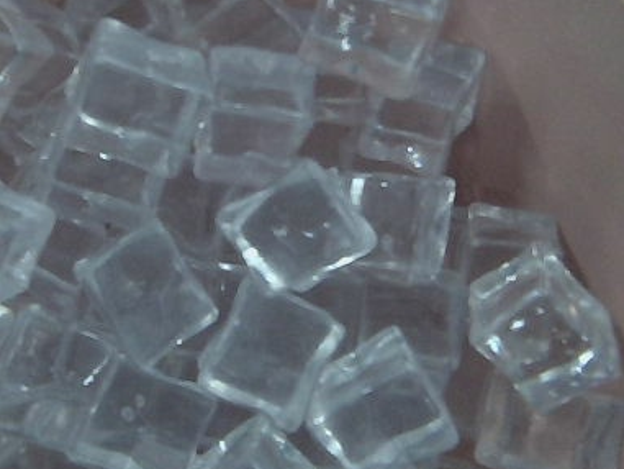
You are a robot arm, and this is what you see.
dist the surface at (180, 259) to the surface at (251, 286) (centimetres): 1.5
Distance (the surface at (302, 136), the surface at (261, 327)) (centimetres): 4.0
depth at the surface at (398, 82) (centimetres): 16.0
the surface at (349, 130) to the surface at (398, 82) dist (centimetres): 1.6
the surface at (180, 259) camera depth (centimetres): 15.3
the surface at (349, 130) camera depth (centimetres): 16.9
camera range to the surface at (302, 136) (centimetres): 15.8
camera range to the surface at (261, 327) (centimetres): 15.8
